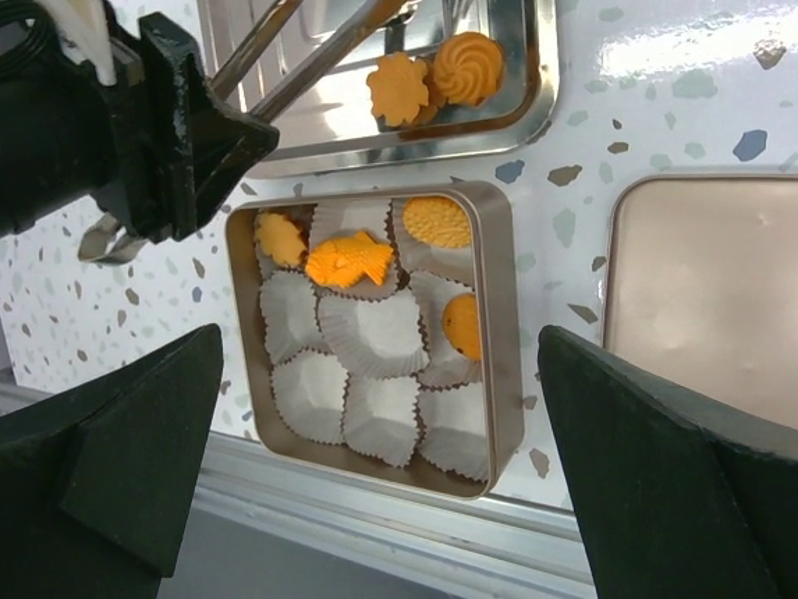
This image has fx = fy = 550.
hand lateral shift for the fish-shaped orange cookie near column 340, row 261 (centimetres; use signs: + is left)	3
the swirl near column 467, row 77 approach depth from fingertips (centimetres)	21
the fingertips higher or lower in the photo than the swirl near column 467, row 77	lower
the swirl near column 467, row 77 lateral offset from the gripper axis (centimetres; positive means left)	-5
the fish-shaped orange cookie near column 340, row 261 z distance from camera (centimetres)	37
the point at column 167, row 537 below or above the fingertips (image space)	below
